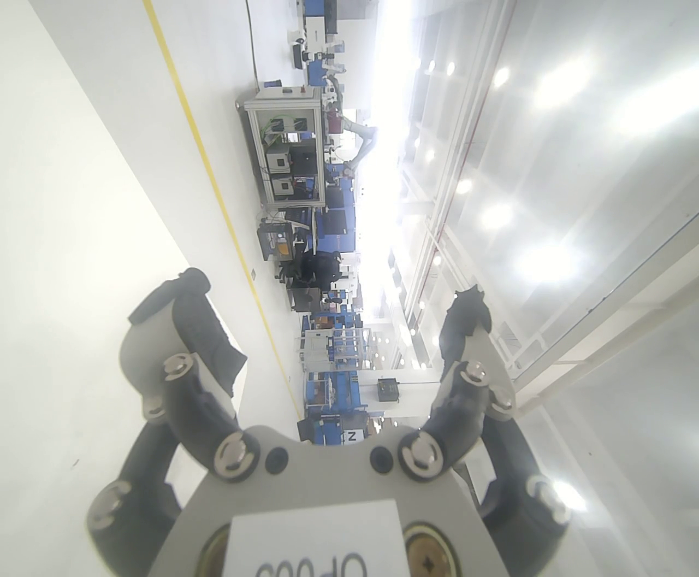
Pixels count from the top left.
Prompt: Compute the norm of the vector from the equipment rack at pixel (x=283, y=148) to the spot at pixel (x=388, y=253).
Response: 17.5 ft

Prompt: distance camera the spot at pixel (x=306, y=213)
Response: 11.5 ft

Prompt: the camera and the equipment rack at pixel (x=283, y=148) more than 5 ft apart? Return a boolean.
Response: true

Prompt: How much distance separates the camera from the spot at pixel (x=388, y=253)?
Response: 25.5 ft

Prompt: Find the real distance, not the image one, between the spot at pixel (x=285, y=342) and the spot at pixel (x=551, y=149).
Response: 19.1 ft

